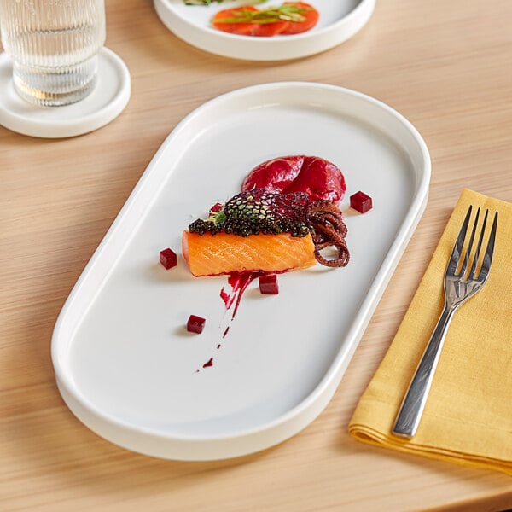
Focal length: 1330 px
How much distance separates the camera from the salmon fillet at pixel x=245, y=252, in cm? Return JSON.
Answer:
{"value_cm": 79.1}
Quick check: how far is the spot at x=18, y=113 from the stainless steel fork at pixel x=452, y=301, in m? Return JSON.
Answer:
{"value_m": 0.331}
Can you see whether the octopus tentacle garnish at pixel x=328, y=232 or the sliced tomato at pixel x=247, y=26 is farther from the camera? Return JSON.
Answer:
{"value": "sliced tomato"}
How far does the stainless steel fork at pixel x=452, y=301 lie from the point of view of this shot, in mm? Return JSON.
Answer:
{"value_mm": 776}
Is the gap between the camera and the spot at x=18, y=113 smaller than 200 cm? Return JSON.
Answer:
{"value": true}
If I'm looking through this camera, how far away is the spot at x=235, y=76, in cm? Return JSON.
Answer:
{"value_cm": 96.9}
